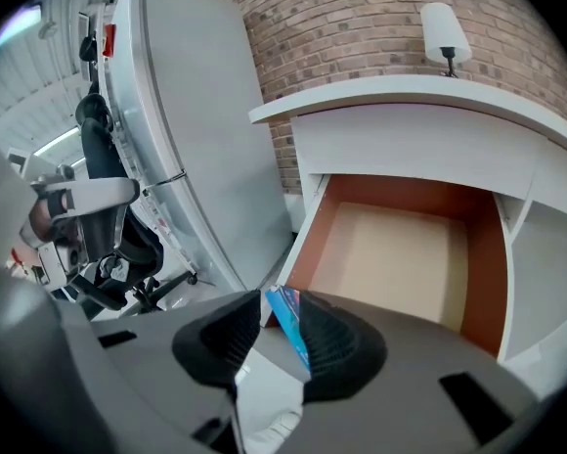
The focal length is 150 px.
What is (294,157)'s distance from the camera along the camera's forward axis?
747mm

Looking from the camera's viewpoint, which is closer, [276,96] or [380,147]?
[380,147]

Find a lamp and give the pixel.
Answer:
(444,25)

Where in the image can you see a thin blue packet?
(287, 330)

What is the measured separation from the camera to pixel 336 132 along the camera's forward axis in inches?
5.54

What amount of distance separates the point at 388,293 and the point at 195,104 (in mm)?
667

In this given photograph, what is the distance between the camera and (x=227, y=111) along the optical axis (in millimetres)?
434

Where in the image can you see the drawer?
(389, 254)

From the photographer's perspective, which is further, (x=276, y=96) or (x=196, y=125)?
(x=276, y=96)

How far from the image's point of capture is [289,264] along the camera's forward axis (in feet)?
0.623

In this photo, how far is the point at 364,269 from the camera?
0.756 ft

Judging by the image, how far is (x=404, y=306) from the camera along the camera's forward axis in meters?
0.174

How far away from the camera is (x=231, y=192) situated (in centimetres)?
53.3

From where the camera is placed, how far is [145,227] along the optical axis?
1.790ft

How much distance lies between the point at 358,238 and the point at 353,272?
0.219 feet

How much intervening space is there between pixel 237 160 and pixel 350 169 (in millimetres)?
490

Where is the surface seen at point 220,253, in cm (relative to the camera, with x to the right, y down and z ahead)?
(-24.3, 10.5, 54.0)

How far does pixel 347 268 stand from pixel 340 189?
0.160 metres

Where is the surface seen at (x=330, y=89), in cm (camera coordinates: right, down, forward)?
(3.6, -10.1, 8.2)

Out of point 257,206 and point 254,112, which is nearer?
point 254,112
